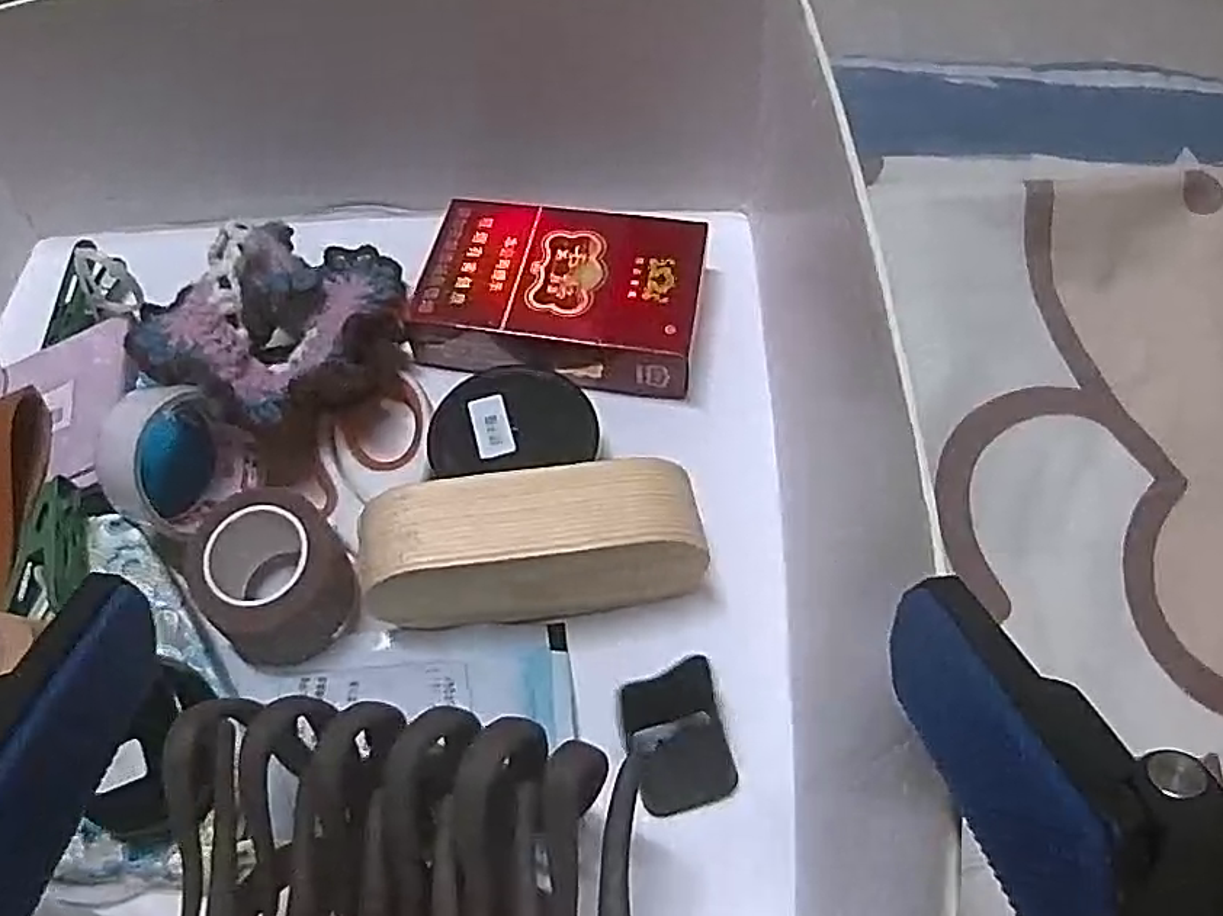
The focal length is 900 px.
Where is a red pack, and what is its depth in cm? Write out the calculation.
Position in the image: (588, 296)
Edge pixels: (421, 275), (696, 312)
Apparent span = √((696 - 421)² + (312 - 275)²) = 277 px
True span ≈ 8.7 cm
Distance from the camera = focal length · true span / apparent span = 900 · 8.7 / 277 = 28.3 cm
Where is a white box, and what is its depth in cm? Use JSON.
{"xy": [339, 87], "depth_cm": 28.6}
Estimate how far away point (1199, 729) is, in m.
0.18
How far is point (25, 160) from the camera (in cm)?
31.7
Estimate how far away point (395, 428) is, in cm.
27.0
